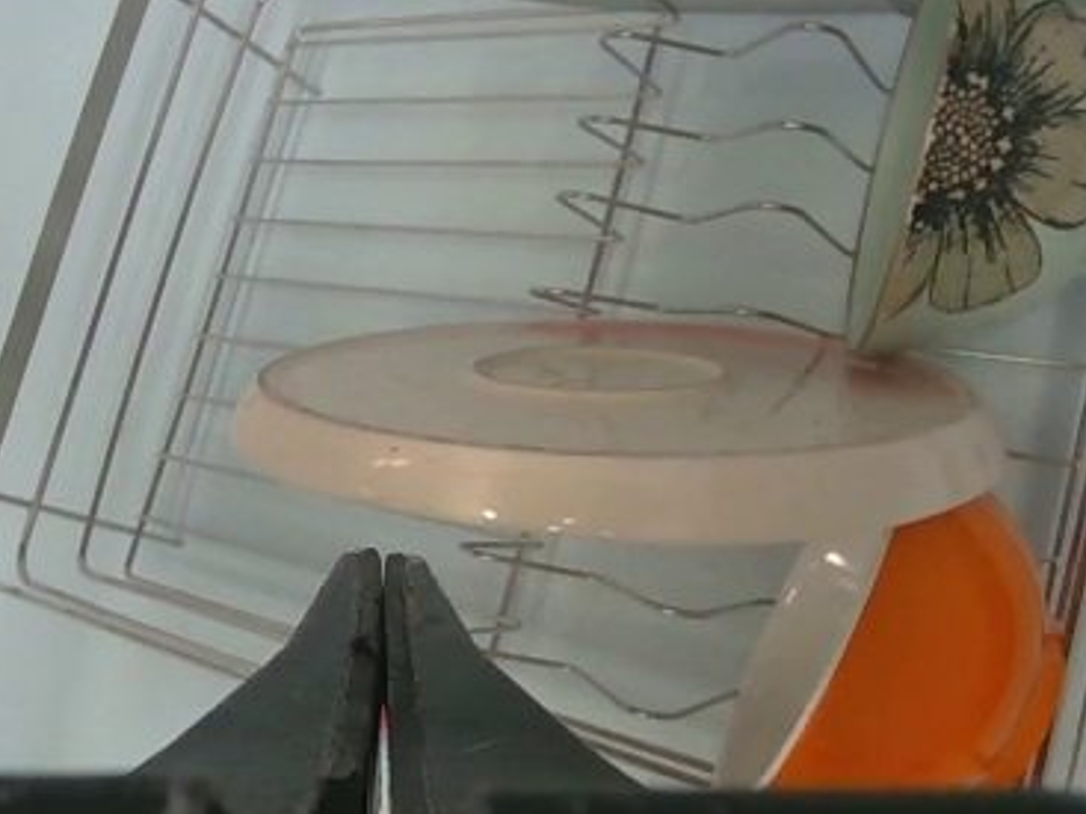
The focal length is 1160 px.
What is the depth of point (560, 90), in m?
0.49
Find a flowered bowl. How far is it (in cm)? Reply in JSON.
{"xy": [1025, 146], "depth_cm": 26.5}
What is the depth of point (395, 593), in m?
0.13
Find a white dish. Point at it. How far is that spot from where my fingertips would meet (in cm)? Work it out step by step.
Where the fingertips would meet: at (383, 582), depth ≈ 14.9 cm
White dish: at (646, 430), depth ≈ 24.9 cm
Ahead = object depth − fingertip depth = 24.9 − 14.9 = 10.0 cm
Right of the fingertips ≈ 5.6 cm
Down from the fingertips ≈ -2.1 cm
Distance = √(ahead² + right² + down²) = √(10.0² + 5.6² + (-2.1)²) = 11.7 cm
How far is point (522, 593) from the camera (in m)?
0.44
